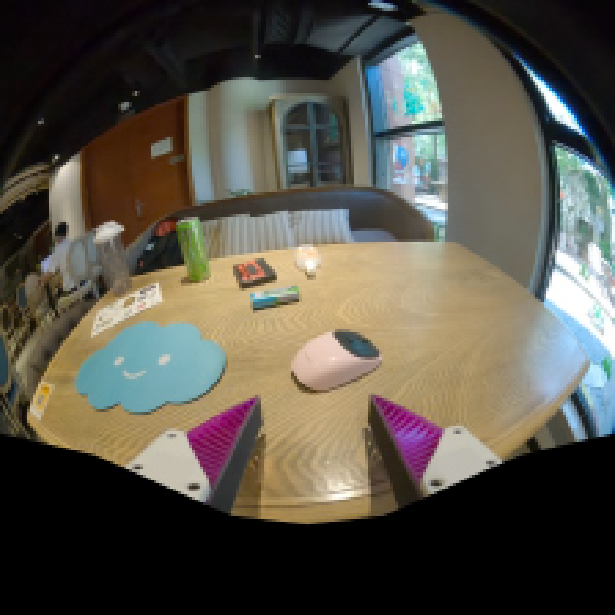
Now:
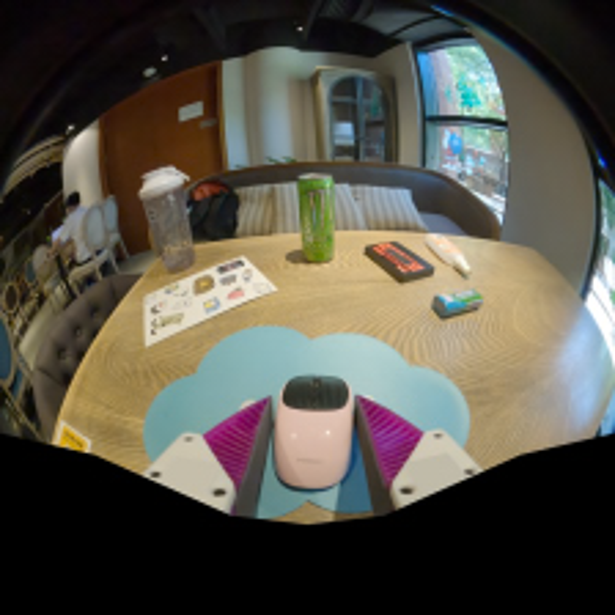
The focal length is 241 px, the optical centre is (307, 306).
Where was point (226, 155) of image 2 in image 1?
[193, 189]
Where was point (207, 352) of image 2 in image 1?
[114, 337]
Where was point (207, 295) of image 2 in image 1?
[127, 307]
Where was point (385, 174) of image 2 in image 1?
[323, 197]
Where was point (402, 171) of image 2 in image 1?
[339, 192]
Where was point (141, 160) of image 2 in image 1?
[118, 196]
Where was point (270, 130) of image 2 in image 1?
[231, 163]
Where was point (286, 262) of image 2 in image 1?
[179, 283]
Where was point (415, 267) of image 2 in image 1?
[257, 275]
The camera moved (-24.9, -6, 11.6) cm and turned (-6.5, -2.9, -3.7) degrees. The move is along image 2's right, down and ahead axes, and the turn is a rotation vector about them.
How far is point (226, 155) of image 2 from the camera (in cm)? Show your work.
Same point in image 1: (193, 189)
Lens distortion: too large to triangulate
Depth: about 220.6 cm
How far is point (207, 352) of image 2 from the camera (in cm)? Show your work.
Same point in image 1: (114, 337)
Lens distortion: too large to triangulate
Depth: about 26.2 cm
